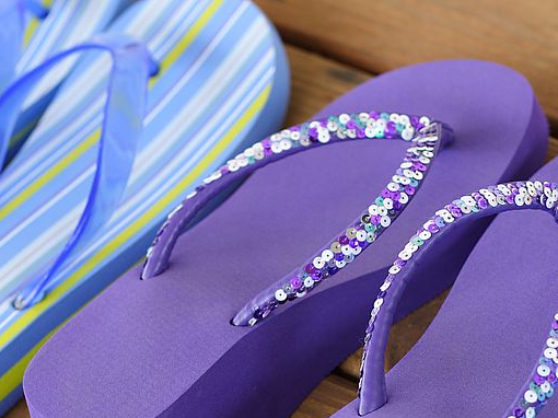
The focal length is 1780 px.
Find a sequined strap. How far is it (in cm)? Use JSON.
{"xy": [345, 240], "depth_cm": 58.3}
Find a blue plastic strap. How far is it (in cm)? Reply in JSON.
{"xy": [108, 153], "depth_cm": 63.1}
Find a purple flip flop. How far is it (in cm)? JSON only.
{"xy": [212, 323], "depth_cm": 59.5}
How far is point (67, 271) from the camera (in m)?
0.642
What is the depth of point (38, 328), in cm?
63.4
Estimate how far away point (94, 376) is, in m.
0.585
